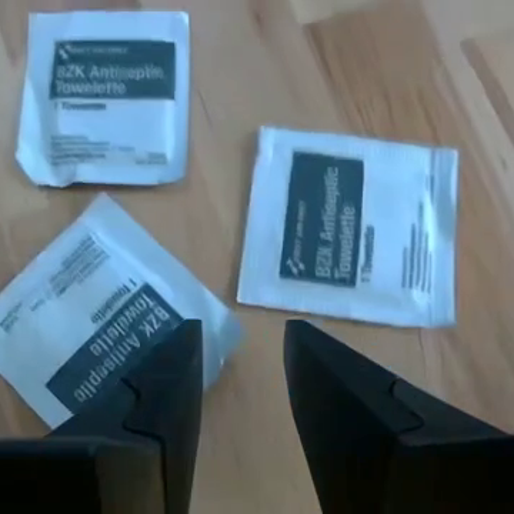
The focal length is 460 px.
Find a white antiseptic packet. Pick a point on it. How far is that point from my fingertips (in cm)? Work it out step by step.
Where the fingertips would meet: pixel (247, 337), depth ≈ 10.9 cm
White antiseptic packet: pixel (103, 294), depth ≈ 11.8 cm
Ahead = object depth - fingertip depth = 11.8 - 10.9 = 0.9 cm
Right of the fingertips ≈ -3.6 cm
Down from the fingertips ≈ -0.9 cm
Total distance = √(ahead² + right² + down²) = √(0.9² + (-3.6)² + (-0.9)²) = 3.8 cm
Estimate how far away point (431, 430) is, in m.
0.06
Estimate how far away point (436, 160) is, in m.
0.12
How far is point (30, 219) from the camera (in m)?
0.12
